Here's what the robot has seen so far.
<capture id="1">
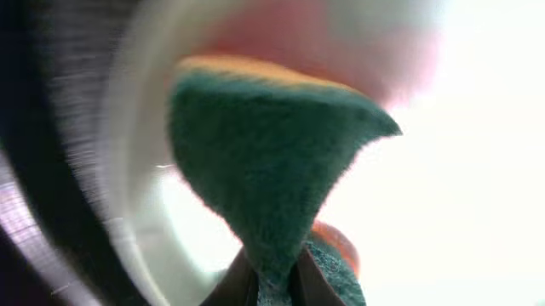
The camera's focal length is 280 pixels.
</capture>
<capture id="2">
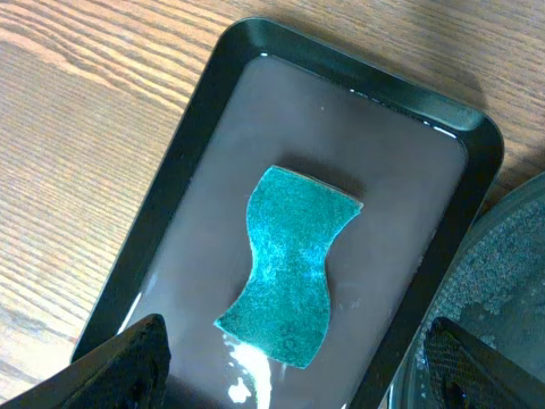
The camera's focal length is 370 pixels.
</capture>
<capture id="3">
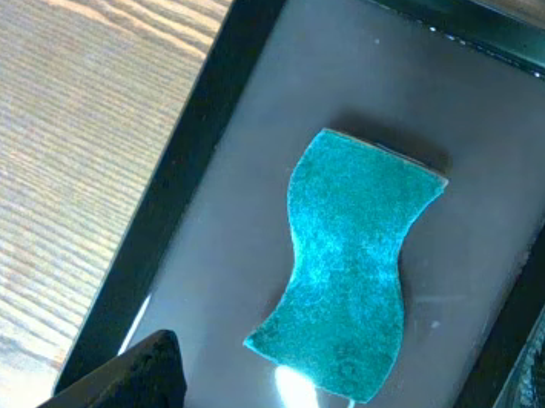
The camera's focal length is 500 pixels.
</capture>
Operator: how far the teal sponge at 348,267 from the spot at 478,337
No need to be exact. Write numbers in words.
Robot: eighty-one millimetres
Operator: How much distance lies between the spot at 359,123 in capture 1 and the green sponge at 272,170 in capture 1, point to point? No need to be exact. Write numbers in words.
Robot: thirty-two millimetres
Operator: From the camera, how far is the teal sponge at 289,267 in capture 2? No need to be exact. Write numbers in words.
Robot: two hundred thirty-six millimetres
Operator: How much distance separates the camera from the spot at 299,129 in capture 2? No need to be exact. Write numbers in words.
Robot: two hundred sixty-six millimetres
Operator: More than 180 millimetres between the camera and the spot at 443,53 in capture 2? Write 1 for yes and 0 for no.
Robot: 1
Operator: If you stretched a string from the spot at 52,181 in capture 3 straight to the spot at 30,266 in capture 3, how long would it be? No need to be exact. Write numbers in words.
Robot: fifty-one millimetres
